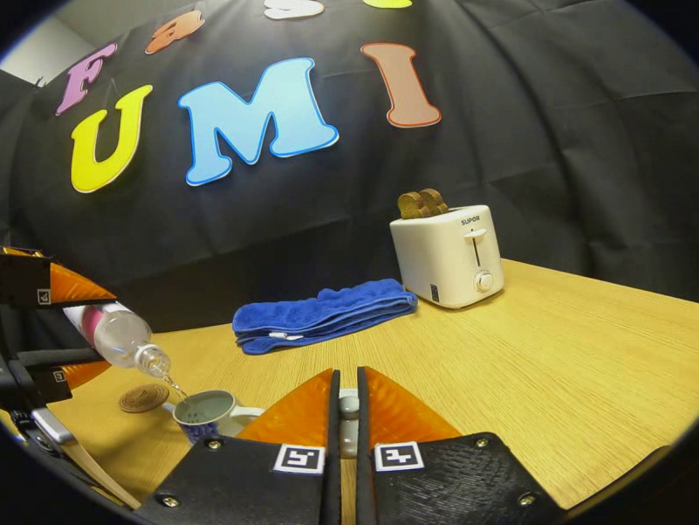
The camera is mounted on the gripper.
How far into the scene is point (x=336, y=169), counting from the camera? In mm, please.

approx. 592 millimetres

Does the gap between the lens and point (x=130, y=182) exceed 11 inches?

yep

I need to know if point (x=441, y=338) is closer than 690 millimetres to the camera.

yep

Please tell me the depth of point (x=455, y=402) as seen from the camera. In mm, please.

approx. 202 millimetres

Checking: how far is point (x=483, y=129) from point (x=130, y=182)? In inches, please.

approx. 37.4 inches

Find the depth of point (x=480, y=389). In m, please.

approx. 0.208 metres

